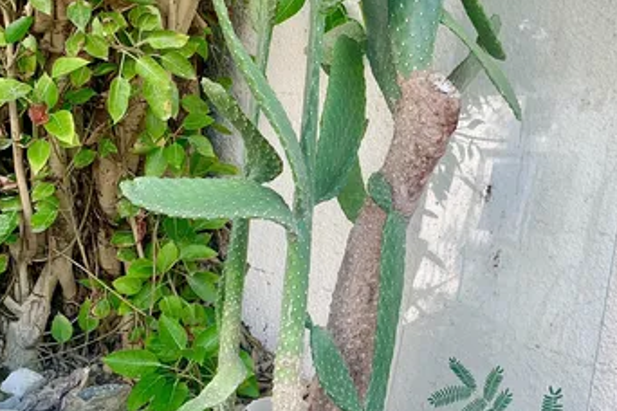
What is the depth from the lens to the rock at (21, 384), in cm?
216.2
